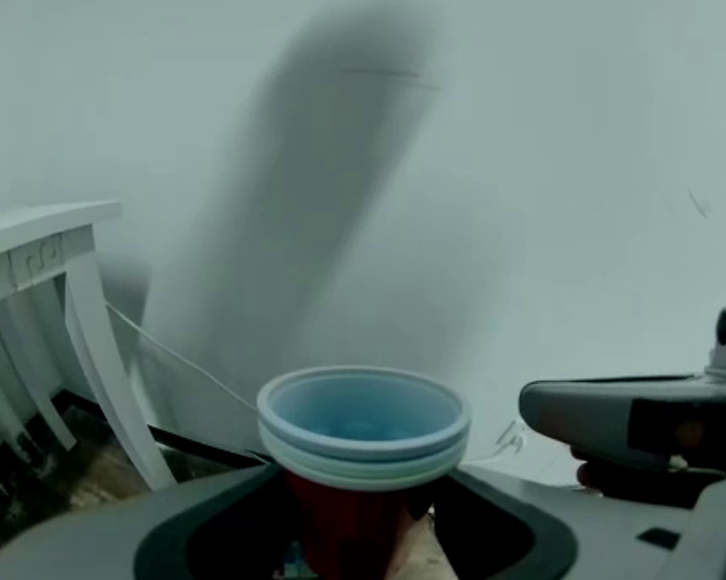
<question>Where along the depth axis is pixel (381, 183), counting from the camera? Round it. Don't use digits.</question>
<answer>Thirty-seven centimetres</answer>
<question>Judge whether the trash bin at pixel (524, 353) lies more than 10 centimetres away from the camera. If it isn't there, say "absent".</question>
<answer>absent</answer>
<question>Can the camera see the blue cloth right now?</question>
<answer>No</answer>
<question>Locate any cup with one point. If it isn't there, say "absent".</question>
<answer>(364, 478)</answer>
